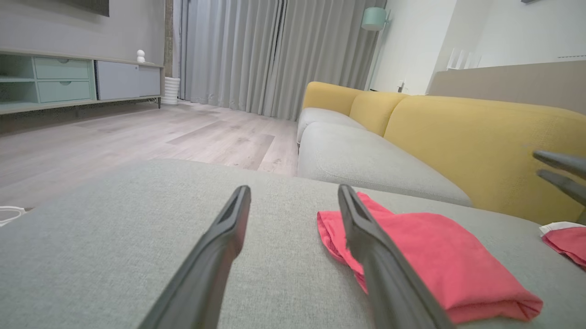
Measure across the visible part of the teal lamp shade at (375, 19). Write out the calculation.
True size ≈ 31.6 cm
Opposite edges: (362, 17), (388, 21)
Apparent size = √((388 − 362)² + (21 − 17)²) = 26 px
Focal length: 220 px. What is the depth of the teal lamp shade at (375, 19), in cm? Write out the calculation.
Depth = focal length × true size / apparent size = 220 × 31.6 / 26 = 267.4 cm
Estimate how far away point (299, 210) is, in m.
0.35
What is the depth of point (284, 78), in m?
3.53
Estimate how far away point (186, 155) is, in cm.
148.6
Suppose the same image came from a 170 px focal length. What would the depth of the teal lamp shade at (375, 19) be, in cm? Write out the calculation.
Depth = focal length × true size / apparent size = 170 × 31.6 / 26 = 206.6 cm
